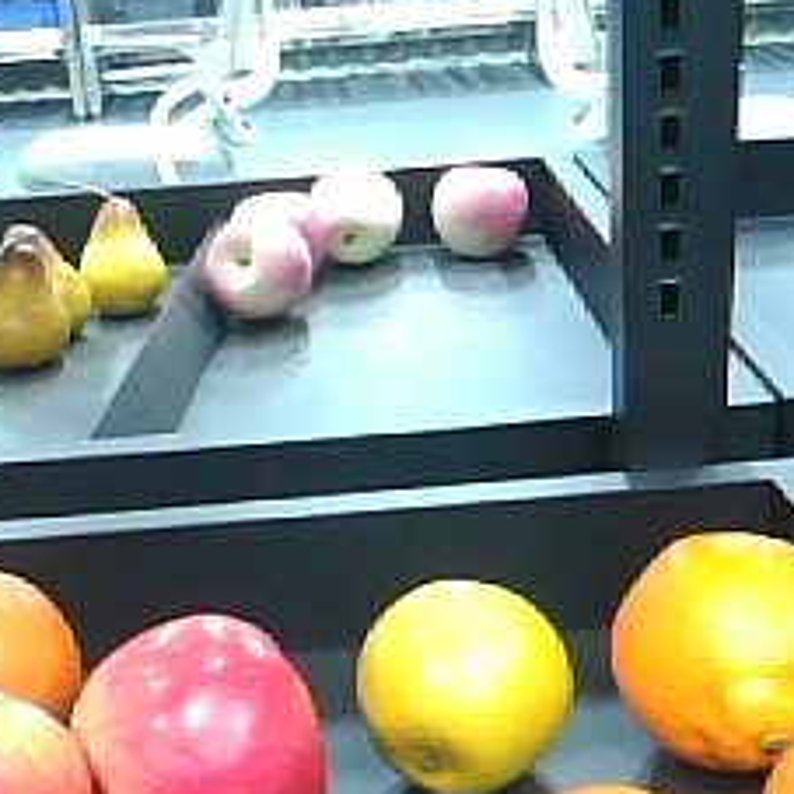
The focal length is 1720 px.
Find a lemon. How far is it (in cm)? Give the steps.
Pixel: (463, 666)
Edge pixels: (386, 610), (537, 761)
Span in pixels = √((537 - 386)² + (761 - 610)²) = 214 px
Physical span ≈ 8.4 cm
Distance = focal length × physical span / span in pixels = 1720 × 8.4 / 214 = 67.5 cm
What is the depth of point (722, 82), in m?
0.77
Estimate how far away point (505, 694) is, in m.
0.66
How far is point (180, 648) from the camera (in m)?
0.63
